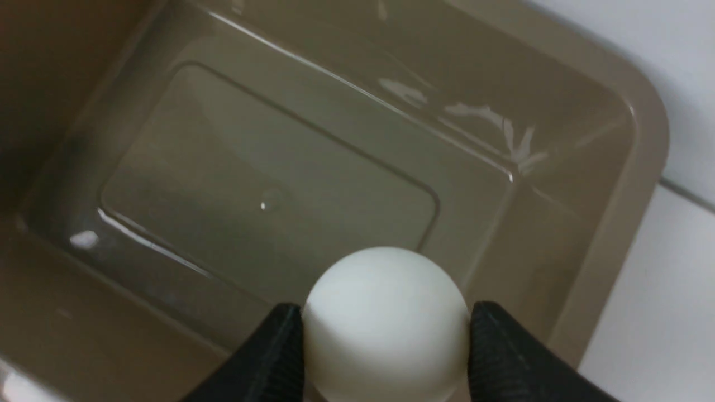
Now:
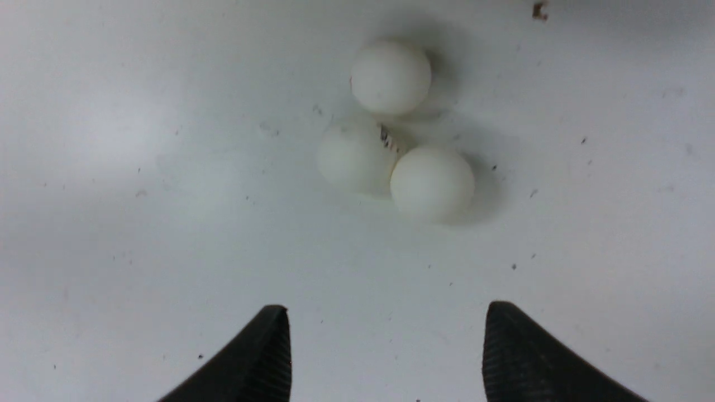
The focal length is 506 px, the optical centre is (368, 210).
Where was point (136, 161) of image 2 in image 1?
out of view
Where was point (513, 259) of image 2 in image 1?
out of view
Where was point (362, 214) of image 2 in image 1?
out of view
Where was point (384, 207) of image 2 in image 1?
out of view
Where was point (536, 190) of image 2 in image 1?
out of view
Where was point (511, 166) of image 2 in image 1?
out of view
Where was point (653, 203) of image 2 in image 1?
out of view
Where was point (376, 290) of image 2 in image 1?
out of view
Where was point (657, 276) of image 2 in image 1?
out of view
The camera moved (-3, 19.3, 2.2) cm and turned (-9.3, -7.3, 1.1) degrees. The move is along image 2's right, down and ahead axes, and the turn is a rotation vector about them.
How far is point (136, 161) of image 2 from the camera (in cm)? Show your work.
In image 1: out of view, so can't triangulate
Depth by eye ≈ 28.5 cm
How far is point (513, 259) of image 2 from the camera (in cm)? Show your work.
In image 1: out of view, so can't triangulate
Depth by eye ≈ 26.0 cm
